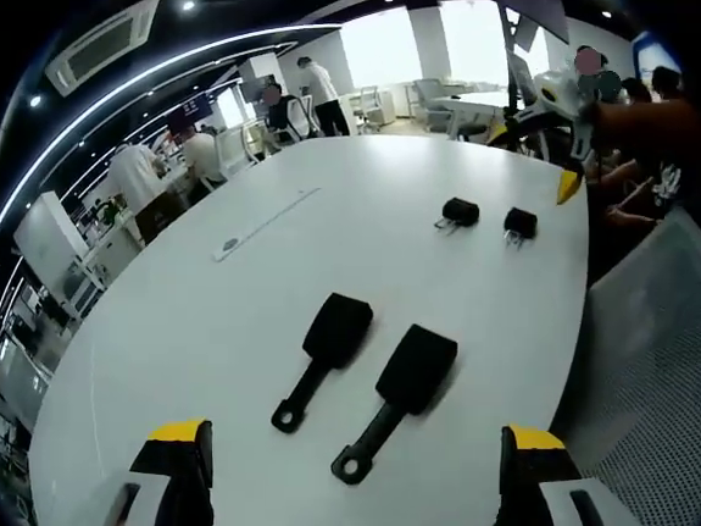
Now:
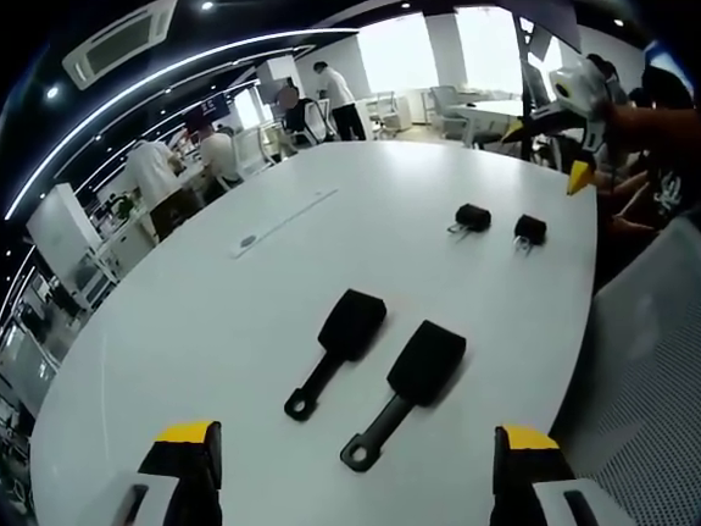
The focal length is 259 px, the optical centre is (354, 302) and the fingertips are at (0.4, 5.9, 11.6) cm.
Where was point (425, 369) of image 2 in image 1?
[415, 375]
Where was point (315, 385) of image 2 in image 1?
[301, 395]
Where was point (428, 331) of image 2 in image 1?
[417, 336]
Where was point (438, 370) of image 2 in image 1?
[429, 376]
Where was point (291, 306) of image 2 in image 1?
[276, 312]
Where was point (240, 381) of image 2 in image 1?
[227, 391]
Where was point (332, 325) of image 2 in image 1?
[316, 331]
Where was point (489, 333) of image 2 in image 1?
[479, 335]
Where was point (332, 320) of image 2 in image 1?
[316, 326]
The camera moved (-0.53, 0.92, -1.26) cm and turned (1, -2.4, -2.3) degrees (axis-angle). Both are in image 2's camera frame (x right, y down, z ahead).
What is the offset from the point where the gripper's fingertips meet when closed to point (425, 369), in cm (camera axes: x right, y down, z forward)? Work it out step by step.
Same point in image 1: (415, 375)
Lens distortion: too large to triangulate
Estimated depth ≈ 21.8 cm
Right of the camera ≈ 6.3 cm
Down from the camera ≈ 5.9 cm
From the fingertips = (right, down, depth) − fingertips = (6.3, 5.9, 21.8) − (0.4, 5.9, 11.6) = (5.9, 0.0, 10.2) cm
Is that point where the fingertips would close? no
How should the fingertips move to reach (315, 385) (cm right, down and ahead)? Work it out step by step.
Same point in image 1: (301, 395)
Lens distortion: too large to triangulate
Estimated depth ≈ 25.9 cm
Right of the camera ≈ -4.1 cm
Down from the camera ≈ 8.6 cm
From the fingertips = (right, down, depth) − fingertips = (-4.1, 8.6, 25.9) − (0.4, 5.9, 11.6) = (-4.5, 2.7, 14.3) cm
Is that point where the fingertips would close? no
